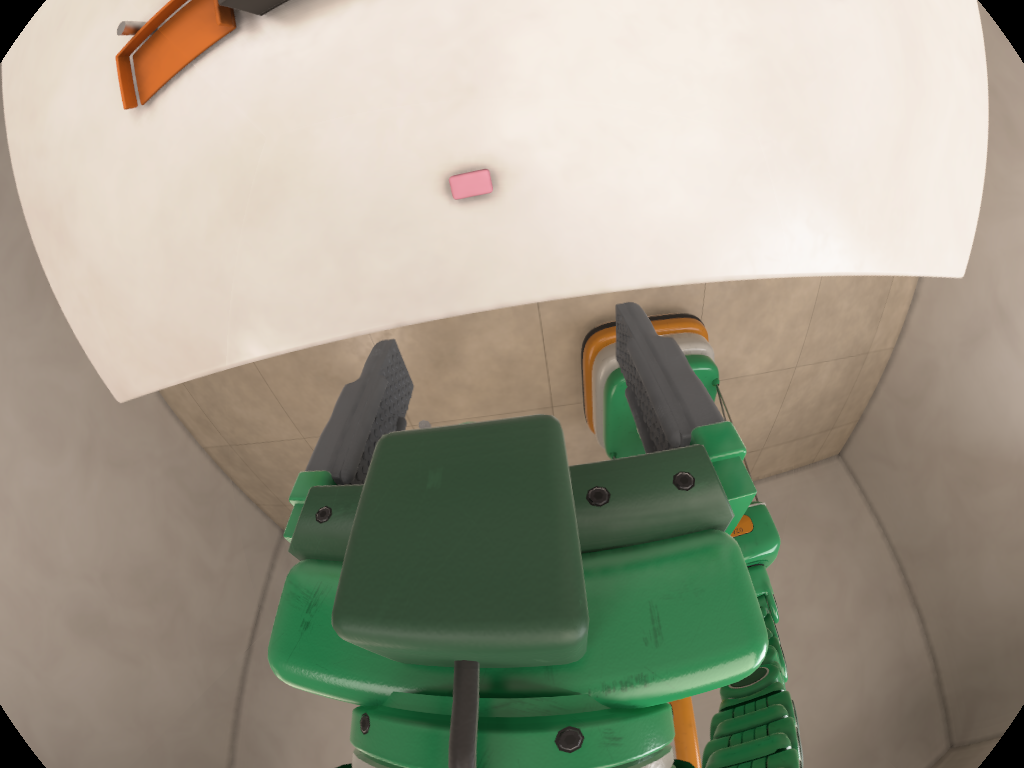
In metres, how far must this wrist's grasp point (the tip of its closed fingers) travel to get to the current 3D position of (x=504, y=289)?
0.197

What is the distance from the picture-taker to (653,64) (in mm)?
202

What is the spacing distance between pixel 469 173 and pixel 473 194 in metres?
0.018

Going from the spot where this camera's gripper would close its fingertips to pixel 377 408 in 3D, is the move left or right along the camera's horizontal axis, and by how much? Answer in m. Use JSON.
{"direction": "left", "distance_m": 0.045}

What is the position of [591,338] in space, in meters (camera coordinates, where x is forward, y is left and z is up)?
(1.138, -0.254, 0.145)

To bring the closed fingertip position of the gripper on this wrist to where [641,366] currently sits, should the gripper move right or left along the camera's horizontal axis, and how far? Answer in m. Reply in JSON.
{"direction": "right", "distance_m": 0.044}

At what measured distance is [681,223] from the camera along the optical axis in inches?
11.60

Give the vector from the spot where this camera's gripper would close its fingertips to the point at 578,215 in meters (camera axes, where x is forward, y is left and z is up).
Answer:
(0.136, -0.061, 0.132)

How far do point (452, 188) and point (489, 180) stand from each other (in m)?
0.031

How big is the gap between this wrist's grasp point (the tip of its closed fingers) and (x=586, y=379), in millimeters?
1086

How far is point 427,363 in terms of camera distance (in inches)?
51.69

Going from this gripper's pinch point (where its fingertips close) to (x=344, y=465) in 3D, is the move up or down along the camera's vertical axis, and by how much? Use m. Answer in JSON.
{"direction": "down", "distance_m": 0.040}

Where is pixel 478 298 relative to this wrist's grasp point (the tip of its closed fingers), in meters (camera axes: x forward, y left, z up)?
(0.188, 0.030, 0.067)

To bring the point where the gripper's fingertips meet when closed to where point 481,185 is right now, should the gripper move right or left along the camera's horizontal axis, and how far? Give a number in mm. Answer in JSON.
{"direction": "left", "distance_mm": 23}

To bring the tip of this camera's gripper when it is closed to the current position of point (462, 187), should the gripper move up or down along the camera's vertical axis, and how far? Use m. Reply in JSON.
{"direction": "up", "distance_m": 0.144}

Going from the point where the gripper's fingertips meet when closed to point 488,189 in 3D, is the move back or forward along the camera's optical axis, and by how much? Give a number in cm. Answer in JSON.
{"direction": "forward", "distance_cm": 11.0}

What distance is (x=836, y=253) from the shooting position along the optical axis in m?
0.296

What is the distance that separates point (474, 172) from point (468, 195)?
0.020m

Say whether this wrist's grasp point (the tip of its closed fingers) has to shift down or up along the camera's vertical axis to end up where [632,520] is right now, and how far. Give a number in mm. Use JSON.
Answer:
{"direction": "down", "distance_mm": 41}

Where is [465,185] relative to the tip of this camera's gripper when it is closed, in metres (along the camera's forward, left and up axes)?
(0.107, 0.036, 0.145)
